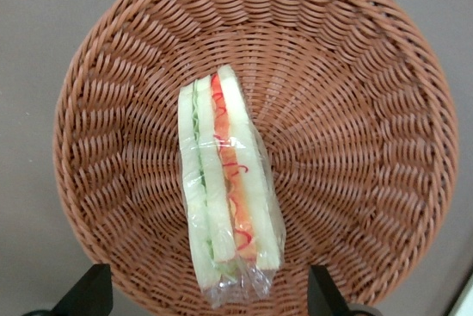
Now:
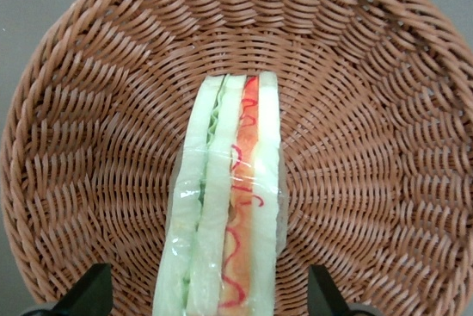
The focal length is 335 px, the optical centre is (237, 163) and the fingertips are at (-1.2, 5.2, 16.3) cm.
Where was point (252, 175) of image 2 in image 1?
[234, 151]
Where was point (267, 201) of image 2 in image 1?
[250, 167]
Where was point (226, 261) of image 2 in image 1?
[234, 219]
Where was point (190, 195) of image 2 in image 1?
[195, 183]
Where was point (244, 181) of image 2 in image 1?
[230, 158]
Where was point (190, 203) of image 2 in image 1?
[196, 188]
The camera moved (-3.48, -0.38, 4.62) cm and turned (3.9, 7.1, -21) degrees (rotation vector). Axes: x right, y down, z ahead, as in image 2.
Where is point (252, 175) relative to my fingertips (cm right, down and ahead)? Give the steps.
Same point in image 1: (234, 151)
Lens distortion: small
Corrected for the turn = (234, 151) rotated by (-3.9, -7.1, 21) degrees = (194, 165)
Parallax in x = 194 - 252 = -58 px
Pixels from centre = 194 - 237 = -43 px
Depth = (focal length · move right - pixels from centre · move ahead) / parallax = (335 · (-3.48) - (-43) · 4.62) / (-58) = (-1165.8 - (-198.66)) / (-58) = -967.14 / (-58) = 16.7 cm
Right of the camera = (x - centre x) · depth / focal length = (252 - 237) · 16.7 / 335 = 0.7 cm
Down from the camera = (y - centre y) · depth / focal length = (175 - 163) · 16.7 / 335 = 0.6 cm
Offset = (right, down, depth) - fingertips = (0.7, 0.6, 16.7) - (-1.2, 5.2, 16.3) = (1.9, -4.6, 0.4) cm
Is that point where the fingertips would close? no
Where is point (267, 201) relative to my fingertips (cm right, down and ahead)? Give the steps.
Same point in image 1: (250, 167)
Lens distortion: small
Corrected for the turn = (250, 167) rotated by (-3.9, -7.1, 21) degrees = (203, 186)
Parallax in x = 203 - 267 = -64 px
Pixels from centre = 203 - 237 = -34 px
Depth = (focal length · move right - pixels from centre · move ahead) / parallax = (335 · (-3.48) - (-34) · 4.62) / (-64) = (-1165.8 - (-157.08)) / (-64) = -1008.72 / (-64) = 15.8 cm
Right of the camera = (x - centre x) · depth / focal length = (267 - 237) · 15.8 / 335 = 1.4 cm
Down from the camera = (y - centre y) · depth / focal length = (201 - 163) · 15.8 / 335 = 1.8 cm
Offset = (right, down, depth) - fingertips = (1.4, 1.8, 15.8) - (-1.2, 5.2, 16.3) = (2.6, -3.4, -0.5) cm
Is that point where the fingertips would close? no
